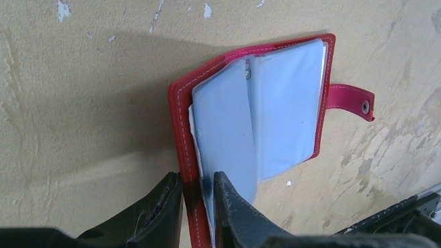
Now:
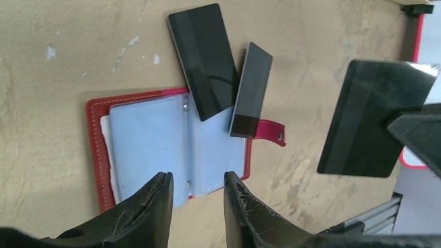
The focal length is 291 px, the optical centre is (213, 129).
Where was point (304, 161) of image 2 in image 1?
[382, 131]
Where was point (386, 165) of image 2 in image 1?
moved
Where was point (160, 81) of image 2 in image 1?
[213, 42]
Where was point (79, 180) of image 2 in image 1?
[117, 174]
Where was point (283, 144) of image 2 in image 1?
[370, 116]
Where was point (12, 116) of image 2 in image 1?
[23, 102]
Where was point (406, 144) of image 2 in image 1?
moved
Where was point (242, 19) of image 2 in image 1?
out of view
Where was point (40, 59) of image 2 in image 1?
[49, 20]
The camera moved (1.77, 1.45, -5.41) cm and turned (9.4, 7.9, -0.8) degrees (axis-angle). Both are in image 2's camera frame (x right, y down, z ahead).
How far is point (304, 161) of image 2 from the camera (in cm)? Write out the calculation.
Match in image 1: (382, 131)
Lens distortion: small
Without the rotation = (382, 131) rotated by (-9.4, -7.9, 0.8) degrees = (334, 180)
Shift in x = 334 - 304 = 30 px
Pixels from centre = 334 - 213 = 121 px
Depth = (focal length * move right - pixels from centre * move ahead) / shift = (291 * 1.77 - 121 * (-5.41)) / 30 = (515.07 - (-654.61)) / 30 = 1169.68 / 30 = 39.0 cm
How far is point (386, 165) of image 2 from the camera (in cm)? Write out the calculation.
Match in image 1: it moved, so can't triangulate
Estimated depth ≈ 19.7 cm
